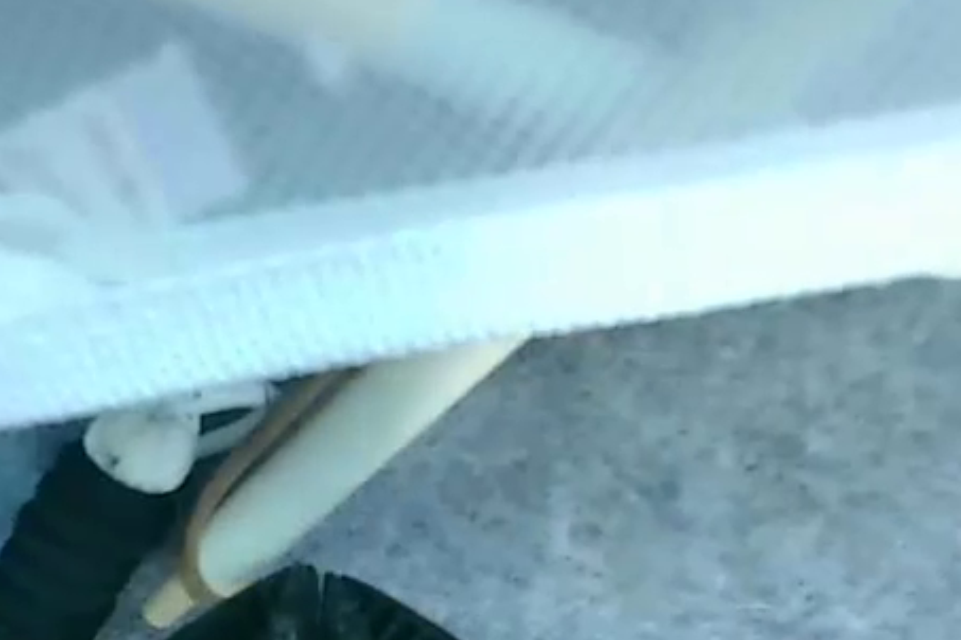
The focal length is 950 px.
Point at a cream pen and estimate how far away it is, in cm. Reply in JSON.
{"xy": [325, 467], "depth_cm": 12.4}
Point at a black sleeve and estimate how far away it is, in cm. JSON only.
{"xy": [71, 532], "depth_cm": 12.5}
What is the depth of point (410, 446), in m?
0.131
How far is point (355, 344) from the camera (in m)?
0.079
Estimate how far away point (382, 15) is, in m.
0.104
